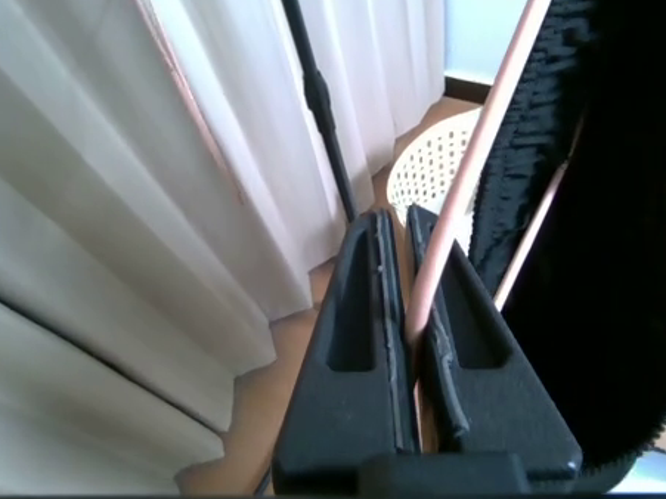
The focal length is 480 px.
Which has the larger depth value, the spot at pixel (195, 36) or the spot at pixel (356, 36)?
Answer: The spot at pixel (356, 36).
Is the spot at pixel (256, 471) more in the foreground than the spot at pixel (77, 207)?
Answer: No.
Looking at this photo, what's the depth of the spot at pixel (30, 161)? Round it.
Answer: Approx. 64 centimeters.
